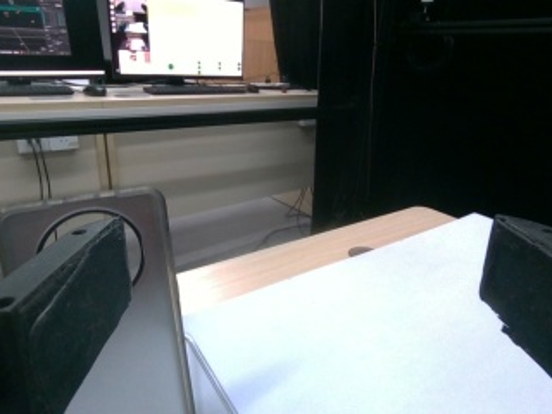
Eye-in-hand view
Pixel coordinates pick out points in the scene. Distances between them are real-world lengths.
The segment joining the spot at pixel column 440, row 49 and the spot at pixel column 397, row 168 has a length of 0.50 m.
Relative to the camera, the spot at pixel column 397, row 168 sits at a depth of 1.66 m.
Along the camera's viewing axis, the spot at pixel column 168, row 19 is 1.62 m out.
